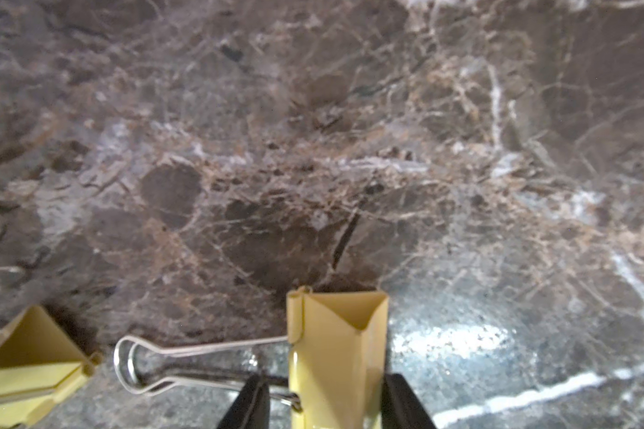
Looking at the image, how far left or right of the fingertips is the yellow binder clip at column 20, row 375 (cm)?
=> Just about 8.1 cm to the left.
